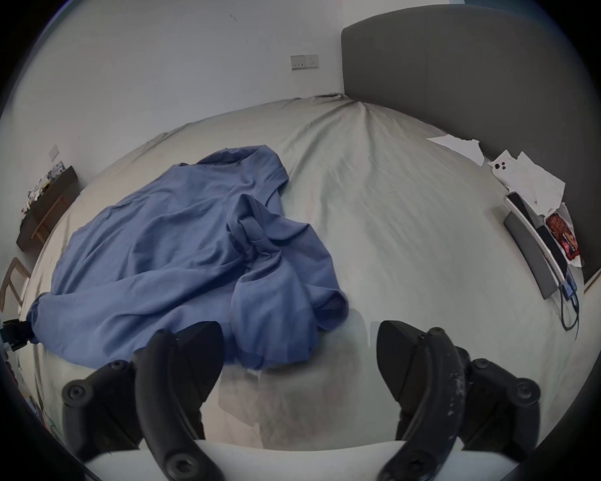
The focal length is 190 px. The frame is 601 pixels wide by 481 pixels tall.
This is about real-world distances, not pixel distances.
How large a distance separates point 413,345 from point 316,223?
0.152 m

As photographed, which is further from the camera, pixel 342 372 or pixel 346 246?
pixel 346 246

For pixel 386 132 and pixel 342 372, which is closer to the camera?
pixel 342 372

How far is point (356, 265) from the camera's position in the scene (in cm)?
16.4

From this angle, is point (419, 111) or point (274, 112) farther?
point (274, 112)

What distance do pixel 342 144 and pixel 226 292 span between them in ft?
1.120

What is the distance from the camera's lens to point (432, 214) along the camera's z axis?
0.645ft

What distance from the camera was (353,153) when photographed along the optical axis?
317 mm

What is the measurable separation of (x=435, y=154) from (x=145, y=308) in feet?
1.826

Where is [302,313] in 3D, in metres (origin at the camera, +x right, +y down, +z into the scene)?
(0.001, 0.056, 0.139)

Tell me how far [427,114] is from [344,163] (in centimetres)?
53.1

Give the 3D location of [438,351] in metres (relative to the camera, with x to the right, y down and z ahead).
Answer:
(0.065, 0.053, 0.063)

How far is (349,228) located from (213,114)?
1.239m

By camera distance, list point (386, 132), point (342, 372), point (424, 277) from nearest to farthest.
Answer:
point (342, 372), point (424, 277), point (386, 132)

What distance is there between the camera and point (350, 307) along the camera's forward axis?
139 mm

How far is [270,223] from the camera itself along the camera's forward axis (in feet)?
0.657

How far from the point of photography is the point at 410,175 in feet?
0.843

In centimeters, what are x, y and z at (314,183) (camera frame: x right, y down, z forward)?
(2.0, -8.0, 25.7)

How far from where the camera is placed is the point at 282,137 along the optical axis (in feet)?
1.363

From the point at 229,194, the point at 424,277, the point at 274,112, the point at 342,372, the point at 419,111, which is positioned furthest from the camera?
the point at 274,112

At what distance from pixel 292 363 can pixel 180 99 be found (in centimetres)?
138.9

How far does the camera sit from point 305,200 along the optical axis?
23.3 cm

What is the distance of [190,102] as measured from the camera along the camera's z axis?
2.720 feet
